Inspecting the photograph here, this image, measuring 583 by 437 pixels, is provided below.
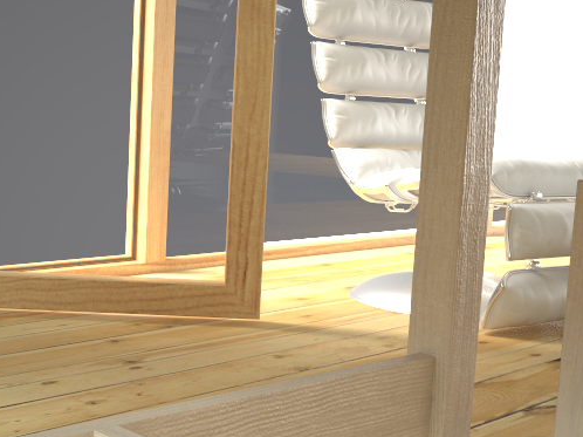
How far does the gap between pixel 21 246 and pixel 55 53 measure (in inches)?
17.0

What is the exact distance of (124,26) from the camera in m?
2.25

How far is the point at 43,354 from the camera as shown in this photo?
6.38 ft

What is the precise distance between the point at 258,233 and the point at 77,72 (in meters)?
0.53

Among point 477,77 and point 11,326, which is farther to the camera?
point 11,326

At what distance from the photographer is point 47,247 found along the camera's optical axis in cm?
228

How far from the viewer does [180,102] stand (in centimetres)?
227

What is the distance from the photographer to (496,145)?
14.5ft

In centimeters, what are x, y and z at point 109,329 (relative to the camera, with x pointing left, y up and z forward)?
(39, -24, 219)

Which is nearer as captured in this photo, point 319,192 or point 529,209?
point 529,209

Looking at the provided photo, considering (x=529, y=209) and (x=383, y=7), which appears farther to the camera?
(x=383, y=7)

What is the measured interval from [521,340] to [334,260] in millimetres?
1155

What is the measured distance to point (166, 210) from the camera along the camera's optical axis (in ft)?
7.53

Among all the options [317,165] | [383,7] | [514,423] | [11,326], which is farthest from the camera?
[317,165]

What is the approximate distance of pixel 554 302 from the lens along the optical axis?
7.96ft

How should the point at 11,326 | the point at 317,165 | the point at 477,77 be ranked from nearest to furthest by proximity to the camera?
the point at 477,77 → the point at 11,326 → the point at 317,165

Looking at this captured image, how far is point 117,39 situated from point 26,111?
0.84ft

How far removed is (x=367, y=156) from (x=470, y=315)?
165 centimetres

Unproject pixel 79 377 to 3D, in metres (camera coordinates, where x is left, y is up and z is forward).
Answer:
(0.37, -0.28, 1.80)

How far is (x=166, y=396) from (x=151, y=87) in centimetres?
81

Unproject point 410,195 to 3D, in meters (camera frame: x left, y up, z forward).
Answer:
(-0.29, 0.06, 2.58)

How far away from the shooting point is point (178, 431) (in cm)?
85

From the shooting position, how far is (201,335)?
2195mm
